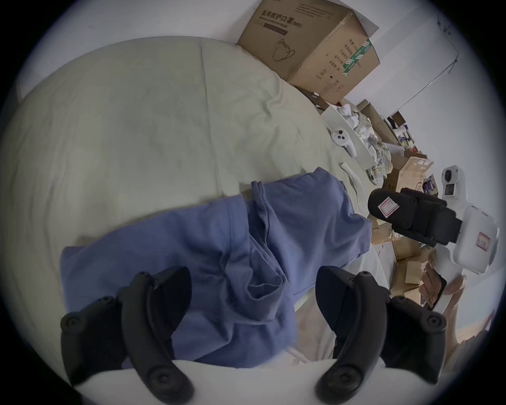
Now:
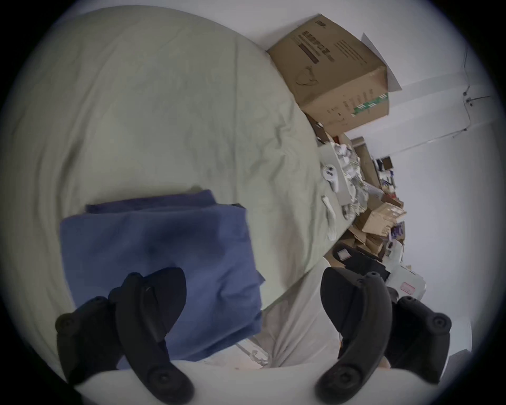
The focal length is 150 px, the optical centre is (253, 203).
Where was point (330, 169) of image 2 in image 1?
[341, 133]
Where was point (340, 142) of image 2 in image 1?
[342, 105]
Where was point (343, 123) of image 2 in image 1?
[339, 86]
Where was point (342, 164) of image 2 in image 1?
[352, 125]
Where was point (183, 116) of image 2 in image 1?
[147, 119]
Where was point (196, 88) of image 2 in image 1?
[159, 91]
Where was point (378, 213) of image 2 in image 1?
[405, 171]
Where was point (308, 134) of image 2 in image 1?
[303, 102]
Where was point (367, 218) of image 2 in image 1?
[397, 179]
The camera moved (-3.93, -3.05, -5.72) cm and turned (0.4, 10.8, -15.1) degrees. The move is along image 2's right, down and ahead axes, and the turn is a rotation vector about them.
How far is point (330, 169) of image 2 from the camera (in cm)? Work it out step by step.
Same point in image 1: (341, 133)
Lens distortion: too large to triangulate
Estimated depth ≈ 54.5 cm
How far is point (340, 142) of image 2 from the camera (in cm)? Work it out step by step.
Same point in image 1: (342, 105)
Lens distortion: too large to triangulate
Estimated depth ≈ 95.5 cm
